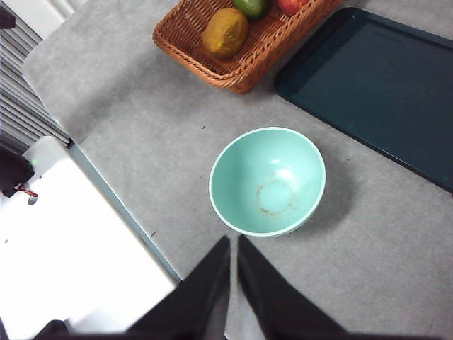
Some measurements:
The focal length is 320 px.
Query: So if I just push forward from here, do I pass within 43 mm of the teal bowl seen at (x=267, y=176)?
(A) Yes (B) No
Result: (B)
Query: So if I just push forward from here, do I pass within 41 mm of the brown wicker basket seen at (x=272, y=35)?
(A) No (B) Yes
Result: (A)
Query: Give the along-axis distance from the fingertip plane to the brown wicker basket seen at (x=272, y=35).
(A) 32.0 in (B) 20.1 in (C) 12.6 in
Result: (C)
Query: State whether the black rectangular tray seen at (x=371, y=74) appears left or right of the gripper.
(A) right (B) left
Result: (A)
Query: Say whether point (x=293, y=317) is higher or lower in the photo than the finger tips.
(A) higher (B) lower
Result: (B)
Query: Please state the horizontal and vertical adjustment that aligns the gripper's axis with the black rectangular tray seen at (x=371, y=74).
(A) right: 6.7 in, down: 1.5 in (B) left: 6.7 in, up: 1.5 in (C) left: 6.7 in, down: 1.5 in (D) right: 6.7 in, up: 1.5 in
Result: (D)
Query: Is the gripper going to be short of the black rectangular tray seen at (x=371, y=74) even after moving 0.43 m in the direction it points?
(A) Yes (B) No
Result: (B)
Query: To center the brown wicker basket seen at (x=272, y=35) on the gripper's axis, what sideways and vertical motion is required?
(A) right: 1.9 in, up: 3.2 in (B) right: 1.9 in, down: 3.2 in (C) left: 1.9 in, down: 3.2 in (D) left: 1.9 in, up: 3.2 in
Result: (A)
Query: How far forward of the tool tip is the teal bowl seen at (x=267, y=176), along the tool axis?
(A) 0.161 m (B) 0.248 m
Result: (B)
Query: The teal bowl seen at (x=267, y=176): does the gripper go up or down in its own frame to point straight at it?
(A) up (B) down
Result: (B)
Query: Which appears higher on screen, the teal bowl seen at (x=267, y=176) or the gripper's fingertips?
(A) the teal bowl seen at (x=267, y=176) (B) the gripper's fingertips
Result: (A)
